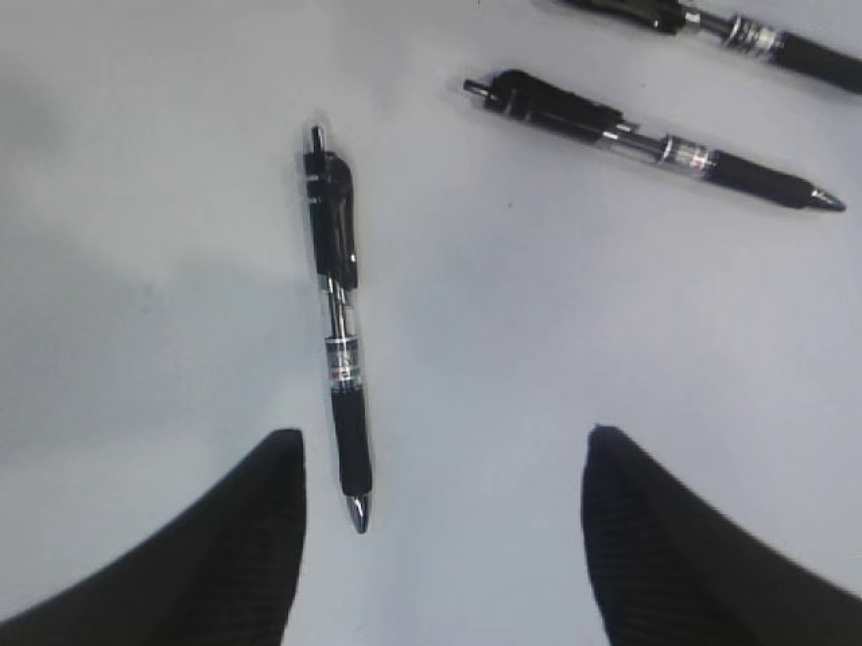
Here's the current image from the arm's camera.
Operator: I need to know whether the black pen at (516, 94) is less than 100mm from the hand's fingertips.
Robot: No
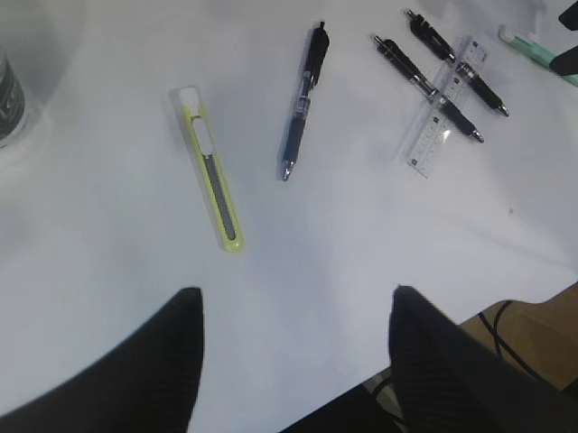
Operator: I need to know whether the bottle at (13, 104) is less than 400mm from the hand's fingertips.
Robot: Yes
